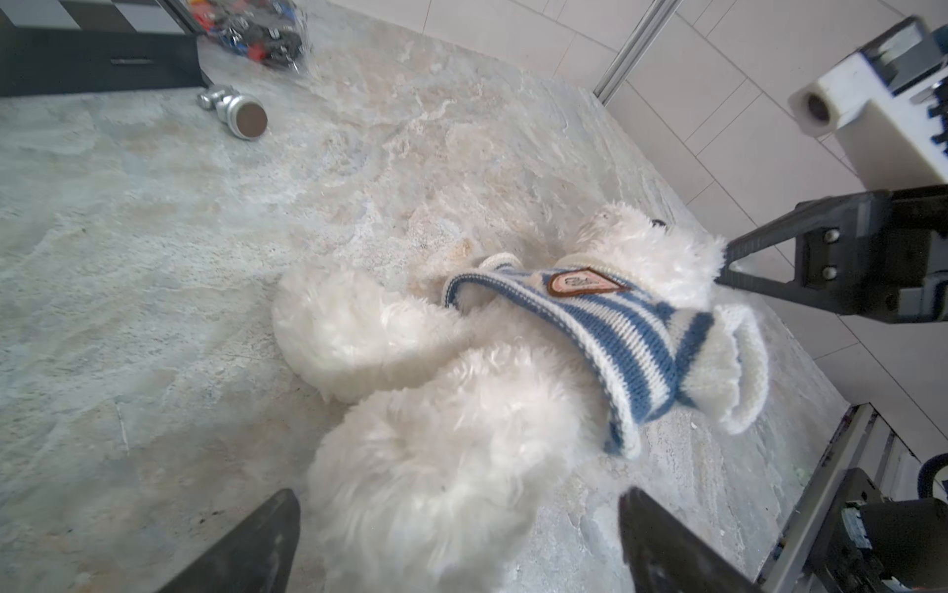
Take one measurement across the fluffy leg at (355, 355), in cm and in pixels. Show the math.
Actual span ≈ 5.9 cm
Edge pixels: (337, 398), (384, 288)
Span in pixels = sqrt((384 - 337)^2 + (398 - 288)^2) = 120 px
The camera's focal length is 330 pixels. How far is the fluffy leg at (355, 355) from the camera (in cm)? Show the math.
Depth = focal length * actual span / span in pixels = 330 * 5.9 / 120 = 16.2 cm
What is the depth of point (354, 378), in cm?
16.5
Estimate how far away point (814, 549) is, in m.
0.295
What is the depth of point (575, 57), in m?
0.681
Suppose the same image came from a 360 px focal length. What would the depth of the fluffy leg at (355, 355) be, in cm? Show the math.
Depth = focal length * actual span / span in pixels = 360 * 5.9 / 120 = 17.7 cm
